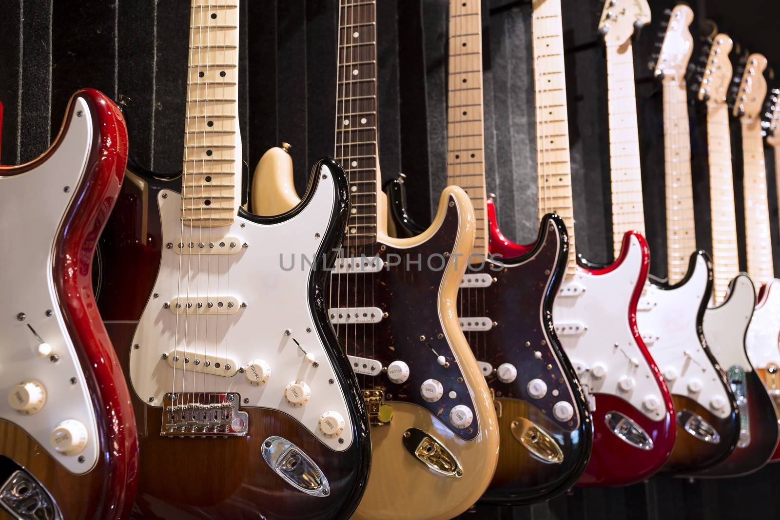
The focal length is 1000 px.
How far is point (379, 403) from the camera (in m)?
1.208
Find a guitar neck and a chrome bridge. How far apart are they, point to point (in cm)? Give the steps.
Guitar neck: pixel (624, 144), depth ≈ 187.2 cm
Chrome bridge: pixel (203, 414), depth ≈ 106.9 cm
Offset across the image ≈ 74.1 cm
Depth offset = 187.2 − 106.9 = 80.3 cm
Straight-line distance = √(offset across the image² + depth offset²) = √(74.1² + 80.3²) = 109.3 cm
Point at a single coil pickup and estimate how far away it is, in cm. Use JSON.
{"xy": [201, 362], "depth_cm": 108.5}
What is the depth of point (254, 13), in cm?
155.5
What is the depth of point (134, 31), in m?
1.354
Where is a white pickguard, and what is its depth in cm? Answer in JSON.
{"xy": [246, 323], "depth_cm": 109.6}
